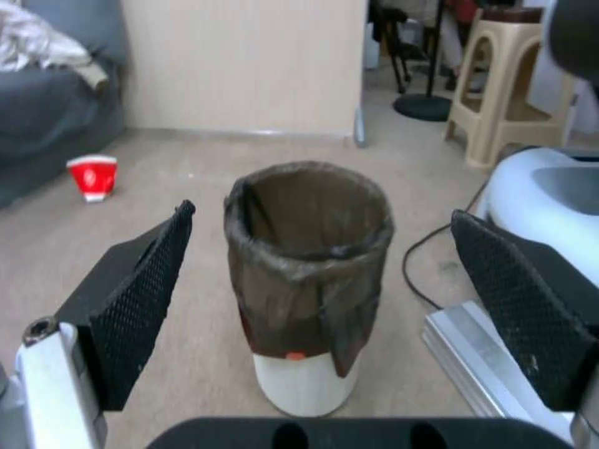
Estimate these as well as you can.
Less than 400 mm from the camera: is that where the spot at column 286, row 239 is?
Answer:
No
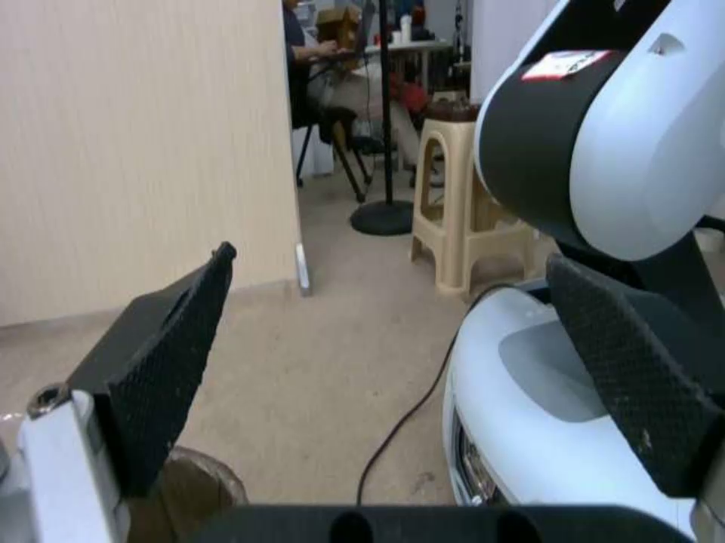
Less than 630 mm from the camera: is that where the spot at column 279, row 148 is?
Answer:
No
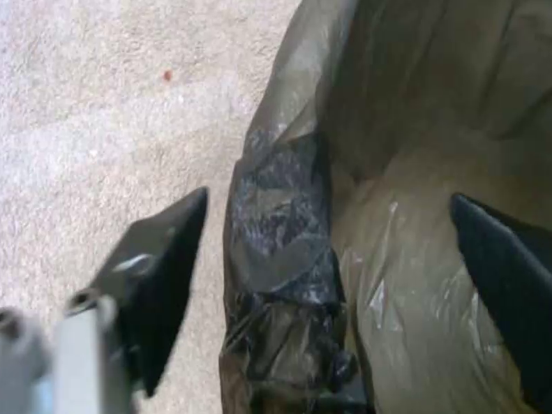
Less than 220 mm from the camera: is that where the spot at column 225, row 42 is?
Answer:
No
